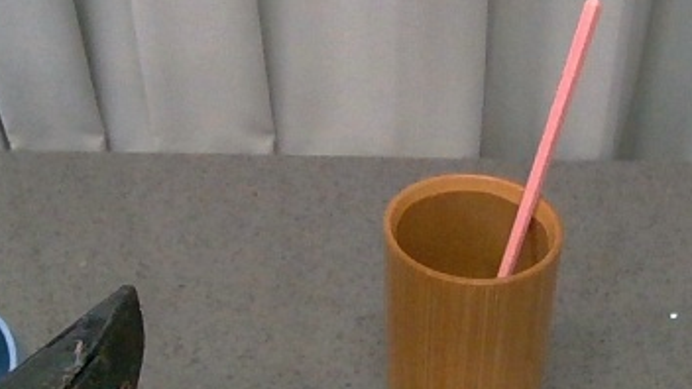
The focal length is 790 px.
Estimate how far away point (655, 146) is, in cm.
69.4
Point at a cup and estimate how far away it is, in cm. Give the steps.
Location: (468, 329)
Edges: (388, 323), (549, 323)
Apparent span = 549 − 388 = 161 px
True span ≈ 7.5 cm
Depth = focal length × true span ÷ apparent span = 790 × 7.5 ÷ 161 = 36.8 cm
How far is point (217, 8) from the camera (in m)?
0.580
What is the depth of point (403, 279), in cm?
35.0
